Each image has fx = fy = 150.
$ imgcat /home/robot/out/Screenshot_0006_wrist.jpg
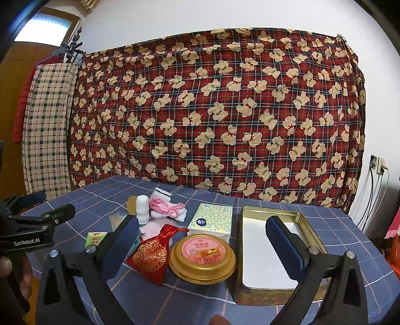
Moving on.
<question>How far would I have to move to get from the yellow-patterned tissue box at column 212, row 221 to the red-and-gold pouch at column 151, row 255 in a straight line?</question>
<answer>0.157 meters</answer>
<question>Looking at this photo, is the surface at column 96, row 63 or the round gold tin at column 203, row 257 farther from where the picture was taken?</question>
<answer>the surface at column 96, row 63</answer>
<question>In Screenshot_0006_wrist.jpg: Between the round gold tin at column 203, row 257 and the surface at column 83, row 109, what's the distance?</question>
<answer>1.071 meters</answer>
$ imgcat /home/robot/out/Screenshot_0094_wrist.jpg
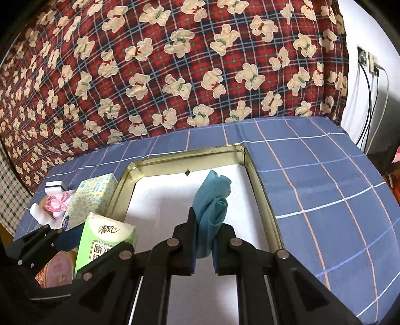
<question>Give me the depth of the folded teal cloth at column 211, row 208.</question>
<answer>0.093 meters</answer>
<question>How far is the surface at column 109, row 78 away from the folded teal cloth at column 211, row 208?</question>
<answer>0.401 meters</answer>
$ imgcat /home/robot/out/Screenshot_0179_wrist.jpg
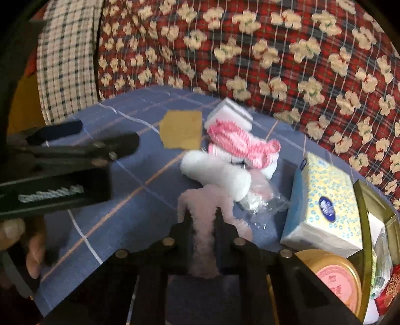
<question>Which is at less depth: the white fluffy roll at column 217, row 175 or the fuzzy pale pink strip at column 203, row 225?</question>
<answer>the fuzzy pale pink strip</answer>
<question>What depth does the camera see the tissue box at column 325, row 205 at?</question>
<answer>0.110 meters</answer>
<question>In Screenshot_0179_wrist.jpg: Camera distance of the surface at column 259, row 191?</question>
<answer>0.161 meters</answer>
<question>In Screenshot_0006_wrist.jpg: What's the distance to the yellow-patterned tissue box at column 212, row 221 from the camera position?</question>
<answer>0.332 meters</answer>
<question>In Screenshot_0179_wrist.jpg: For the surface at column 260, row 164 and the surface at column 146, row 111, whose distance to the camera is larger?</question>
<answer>the surface at column 146, row 111</answer>
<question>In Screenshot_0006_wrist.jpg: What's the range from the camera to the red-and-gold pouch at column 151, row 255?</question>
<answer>0.224 meters</answer>
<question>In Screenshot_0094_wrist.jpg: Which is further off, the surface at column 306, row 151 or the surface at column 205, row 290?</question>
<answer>the surface at column 306, row 151</answer>
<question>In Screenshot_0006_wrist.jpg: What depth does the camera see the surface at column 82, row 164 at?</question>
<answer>0.791 meters</answer>
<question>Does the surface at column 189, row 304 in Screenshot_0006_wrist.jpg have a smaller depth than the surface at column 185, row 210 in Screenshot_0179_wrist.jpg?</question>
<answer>no</answer>
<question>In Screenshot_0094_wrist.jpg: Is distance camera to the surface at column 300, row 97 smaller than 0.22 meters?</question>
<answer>no</answer>
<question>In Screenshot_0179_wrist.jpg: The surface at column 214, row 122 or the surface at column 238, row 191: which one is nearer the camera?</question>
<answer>the surface at column 238, row 191</answer>
